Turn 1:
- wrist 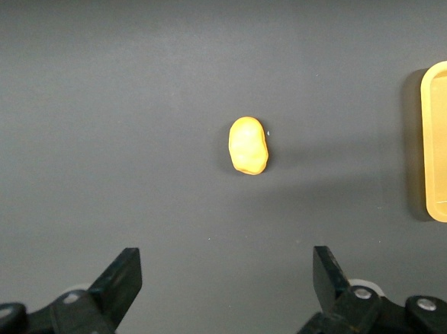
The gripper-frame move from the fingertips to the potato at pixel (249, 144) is 0.014 m right, 0.052 m up and 0.286 m forward.
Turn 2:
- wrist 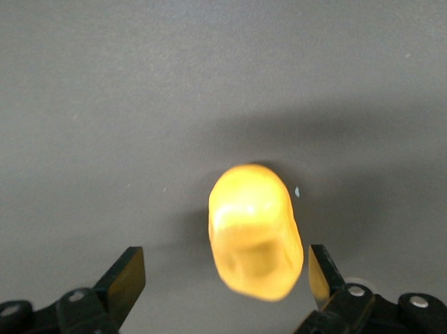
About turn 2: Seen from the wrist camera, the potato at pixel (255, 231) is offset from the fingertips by 0.015 m right.
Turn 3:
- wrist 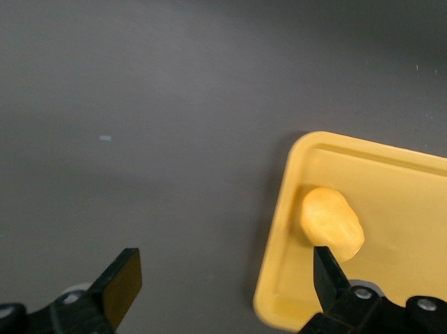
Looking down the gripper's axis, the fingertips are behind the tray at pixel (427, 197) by 0.210 m.
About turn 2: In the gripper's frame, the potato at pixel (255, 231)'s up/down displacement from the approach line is 0.018 m up.
